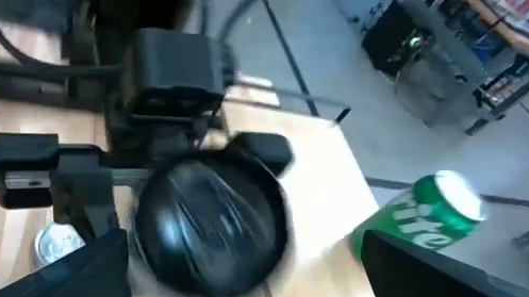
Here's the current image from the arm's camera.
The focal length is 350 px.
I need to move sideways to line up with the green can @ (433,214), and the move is 176mm to the right.
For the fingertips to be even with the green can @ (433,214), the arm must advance 180mm.
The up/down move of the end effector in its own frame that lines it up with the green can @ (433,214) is 73mm down.
